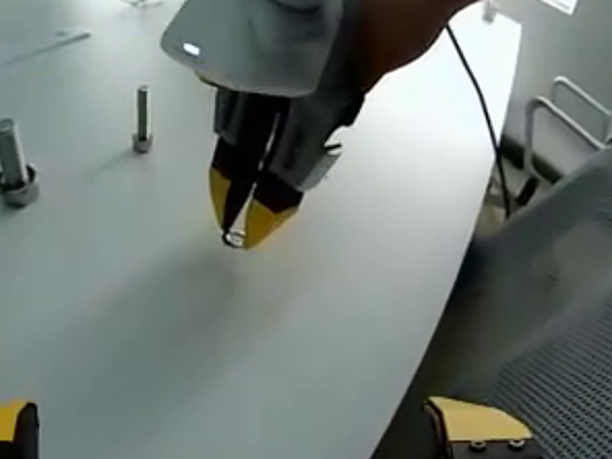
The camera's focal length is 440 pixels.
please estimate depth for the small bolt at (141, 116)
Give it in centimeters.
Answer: 34.3
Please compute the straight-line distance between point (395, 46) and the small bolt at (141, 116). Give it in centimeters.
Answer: 22.8
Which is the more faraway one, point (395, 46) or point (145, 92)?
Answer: point (145, 92)
